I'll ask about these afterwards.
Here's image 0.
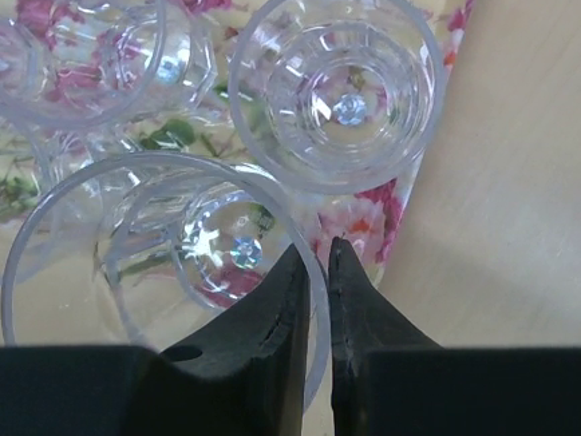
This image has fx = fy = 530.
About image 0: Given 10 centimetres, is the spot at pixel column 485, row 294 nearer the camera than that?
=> No
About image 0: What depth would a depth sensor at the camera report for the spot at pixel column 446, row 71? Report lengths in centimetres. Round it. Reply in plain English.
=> It's roughly 20 centimetres from the lens.
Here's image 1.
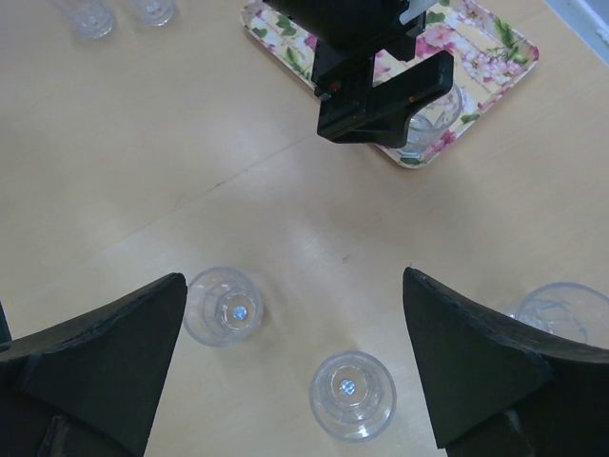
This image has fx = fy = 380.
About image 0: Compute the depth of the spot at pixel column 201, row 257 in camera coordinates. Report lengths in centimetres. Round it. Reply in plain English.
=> Maybe 24 centimetres.
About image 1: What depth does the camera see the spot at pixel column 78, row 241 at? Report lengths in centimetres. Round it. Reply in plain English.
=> I'd say 40 centimetres.
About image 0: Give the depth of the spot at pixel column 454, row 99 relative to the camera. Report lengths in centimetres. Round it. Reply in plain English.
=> 22 centimetres, roughly.
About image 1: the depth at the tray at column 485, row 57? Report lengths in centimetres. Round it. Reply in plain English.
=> It's roughly 43 centimetres from the lens.
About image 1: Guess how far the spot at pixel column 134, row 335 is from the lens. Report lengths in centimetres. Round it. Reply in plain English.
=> Maybe 10 centimetres.
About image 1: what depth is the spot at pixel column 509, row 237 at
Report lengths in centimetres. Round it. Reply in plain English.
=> 37 centimetres.
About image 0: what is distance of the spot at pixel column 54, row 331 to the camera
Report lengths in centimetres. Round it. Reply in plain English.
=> About 27 centimetres from the camera.
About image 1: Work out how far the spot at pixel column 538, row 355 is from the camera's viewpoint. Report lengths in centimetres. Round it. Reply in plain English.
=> Roughly 7 centimetres from the viewpoint.
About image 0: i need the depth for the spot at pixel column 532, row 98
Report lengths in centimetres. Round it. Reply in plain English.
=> The spot at pixel column 532, row 98 sits about 21 centimetres away.
